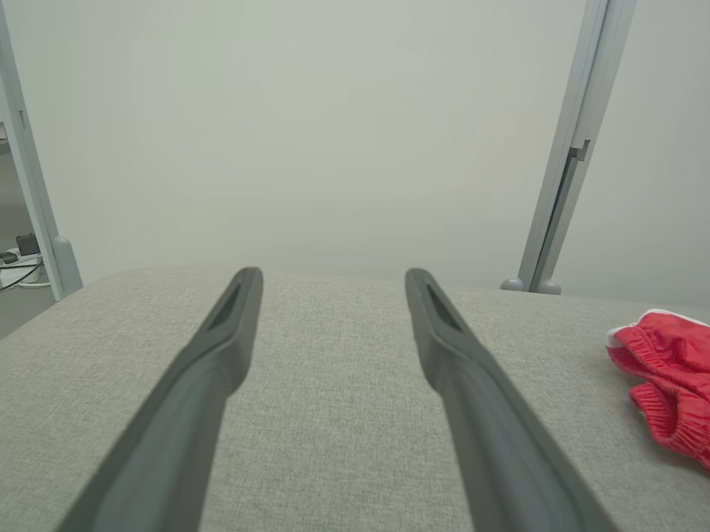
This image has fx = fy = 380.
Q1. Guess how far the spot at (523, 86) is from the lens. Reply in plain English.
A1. The spot at (523, 86) sits 57.9cm from the camera.

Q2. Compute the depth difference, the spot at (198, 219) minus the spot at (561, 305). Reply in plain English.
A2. Behind the spot at (561, 305), at a greater camera distance, sits the spot at (198, 219), by 33.6cm.

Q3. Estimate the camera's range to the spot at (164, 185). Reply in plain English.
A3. The distance from the camera to the spot at (164, 185) is 72.3cm.

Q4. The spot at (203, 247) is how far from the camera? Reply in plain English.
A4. In this image, the depth of the spot at (203, 247) is roughly 77.5cm.

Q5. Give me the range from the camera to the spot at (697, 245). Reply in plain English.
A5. The estimated depth of the spot at (697, 245) from the camera is 66.0cm.

